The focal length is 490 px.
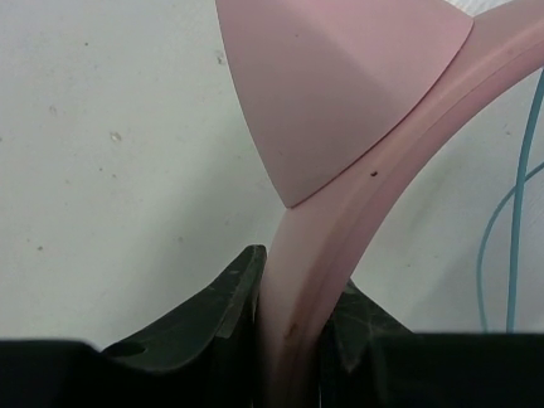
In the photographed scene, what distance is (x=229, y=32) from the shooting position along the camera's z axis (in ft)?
0.299

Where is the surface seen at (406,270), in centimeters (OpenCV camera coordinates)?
(9.5, 4.7, 34.2)

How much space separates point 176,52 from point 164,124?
0.048 meters

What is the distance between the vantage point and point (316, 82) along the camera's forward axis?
81mm

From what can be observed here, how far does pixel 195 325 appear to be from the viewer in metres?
0.088

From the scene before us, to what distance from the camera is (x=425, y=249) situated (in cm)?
33.9

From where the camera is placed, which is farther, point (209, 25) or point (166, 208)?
point (166, 208)

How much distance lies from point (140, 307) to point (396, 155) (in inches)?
12.56

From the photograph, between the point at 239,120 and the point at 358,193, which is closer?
the point at 358,193

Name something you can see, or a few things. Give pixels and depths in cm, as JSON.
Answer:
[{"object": "pink headband", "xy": [407, 121], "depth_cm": 7.6}]

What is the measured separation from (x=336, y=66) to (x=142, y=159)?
0.285 meters

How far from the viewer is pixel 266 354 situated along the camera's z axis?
0.091 meters

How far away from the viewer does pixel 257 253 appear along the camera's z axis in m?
0.139

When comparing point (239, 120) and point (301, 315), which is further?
point (239, 120)

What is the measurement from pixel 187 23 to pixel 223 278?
0.257 metres

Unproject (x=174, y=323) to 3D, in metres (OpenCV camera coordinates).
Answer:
(-0.017, 0.021, 0.090)

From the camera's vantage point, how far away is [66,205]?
355 millimetres

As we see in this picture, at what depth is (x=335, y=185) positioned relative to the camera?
8.4 centimetres
